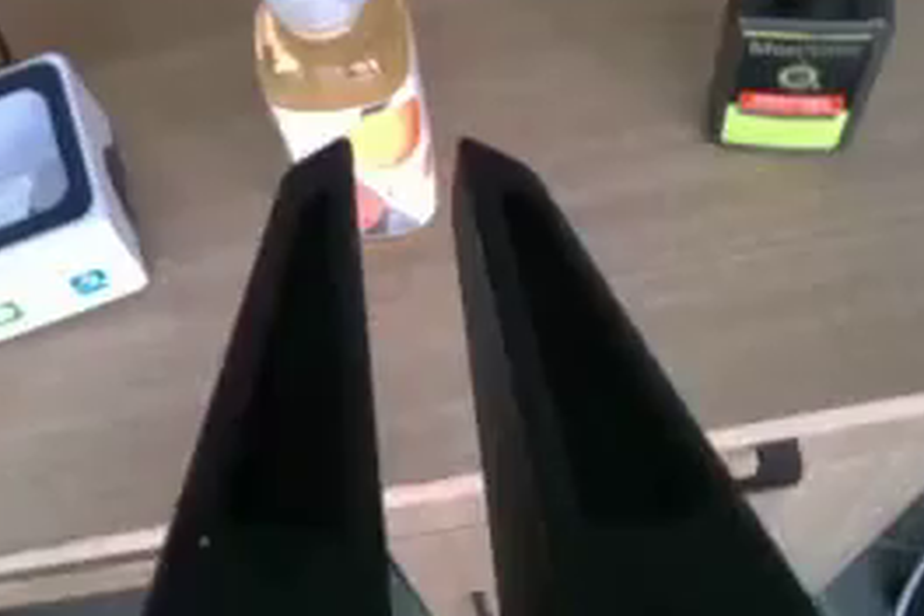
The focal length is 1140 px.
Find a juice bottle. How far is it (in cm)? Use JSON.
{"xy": [337, 54], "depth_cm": 45.0}
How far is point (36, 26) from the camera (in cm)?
68.8
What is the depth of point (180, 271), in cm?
58.6
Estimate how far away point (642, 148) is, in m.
0.571
